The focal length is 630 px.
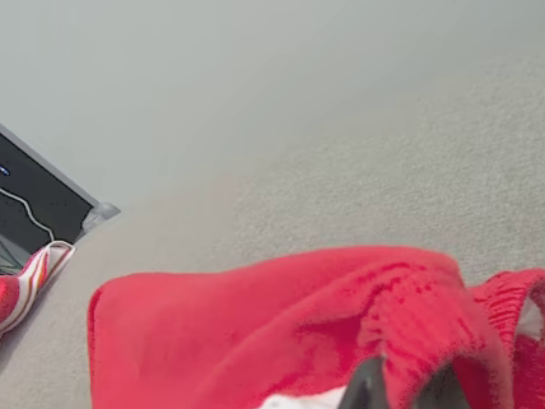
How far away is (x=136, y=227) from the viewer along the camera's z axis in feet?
1.902

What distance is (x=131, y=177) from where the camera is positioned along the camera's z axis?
3.510 ft

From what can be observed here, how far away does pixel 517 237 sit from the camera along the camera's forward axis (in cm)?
23.9

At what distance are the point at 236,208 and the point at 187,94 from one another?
459 mm

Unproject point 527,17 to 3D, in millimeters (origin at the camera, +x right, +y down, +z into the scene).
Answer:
(255, -190, 614)

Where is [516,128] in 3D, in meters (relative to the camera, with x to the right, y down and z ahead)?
(0.119, -0.038, 0.298)

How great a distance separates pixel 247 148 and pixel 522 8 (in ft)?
1.427

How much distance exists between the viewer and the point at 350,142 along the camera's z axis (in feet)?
1.360

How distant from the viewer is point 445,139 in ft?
1.099

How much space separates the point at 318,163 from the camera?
0.422 meters

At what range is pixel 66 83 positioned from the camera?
3.129 ft

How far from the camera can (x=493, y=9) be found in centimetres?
62.4

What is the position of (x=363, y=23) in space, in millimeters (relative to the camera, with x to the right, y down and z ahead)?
(100, -196, 697)

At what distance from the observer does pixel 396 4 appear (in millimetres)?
666
